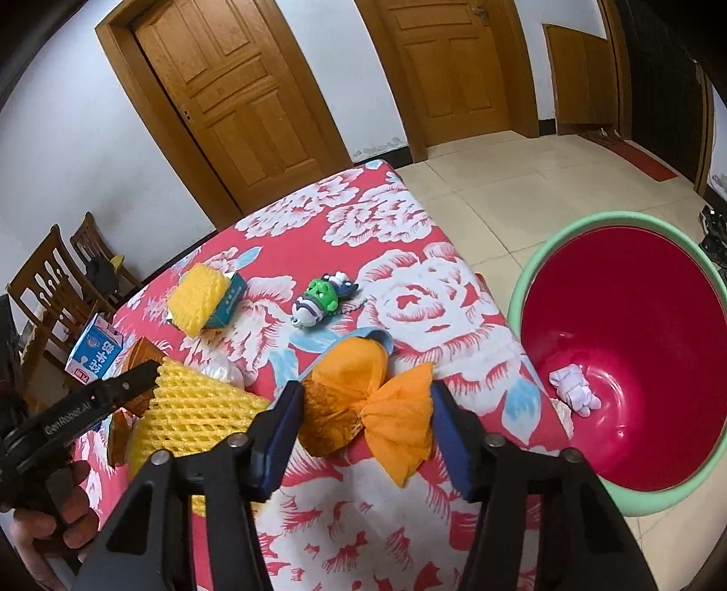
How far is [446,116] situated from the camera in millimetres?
1463

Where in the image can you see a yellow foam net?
[200, 409]

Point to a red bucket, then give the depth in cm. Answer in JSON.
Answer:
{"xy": [536, 273], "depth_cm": 19.9}

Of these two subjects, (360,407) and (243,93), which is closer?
(360,407)

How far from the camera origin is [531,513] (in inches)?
3.10

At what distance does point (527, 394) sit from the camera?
4.34 inches

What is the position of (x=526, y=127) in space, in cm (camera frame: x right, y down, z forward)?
(111.1, -129.5, 134.1)

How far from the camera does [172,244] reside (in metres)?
1.645

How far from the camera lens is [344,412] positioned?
0.399 feet

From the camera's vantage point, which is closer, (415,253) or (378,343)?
(378,343)

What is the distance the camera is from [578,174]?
1014 mm

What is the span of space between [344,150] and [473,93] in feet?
3.314

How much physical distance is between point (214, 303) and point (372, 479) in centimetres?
17.2

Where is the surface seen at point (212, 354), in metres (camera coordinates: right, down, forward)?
(-0.126, 0.032, 0.206)

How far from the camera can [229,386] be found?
140 millimetres

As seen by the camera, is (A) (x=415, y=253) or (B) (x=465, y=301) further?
(A) (x=415, y=253)

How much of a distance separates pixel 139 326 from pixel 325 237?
309mm

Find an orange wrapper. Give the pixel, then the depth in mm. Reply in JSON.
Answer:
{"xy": [355, 400], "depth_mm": 124}

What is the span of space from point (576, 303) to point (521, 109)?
1.914m

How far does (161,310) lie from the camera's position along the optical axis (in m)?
0.299

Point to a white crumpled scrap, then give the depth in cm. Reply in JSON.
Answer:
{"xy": [575, 391], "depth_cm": 29.0}
